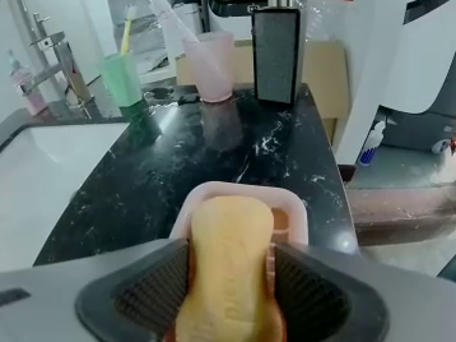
[request] Along its longest axis, how long is the pink cup?
[reply] ~4.1 inches
[request] How far is the pink cup from where the picture was taken?
[reply] ~10.2 inches
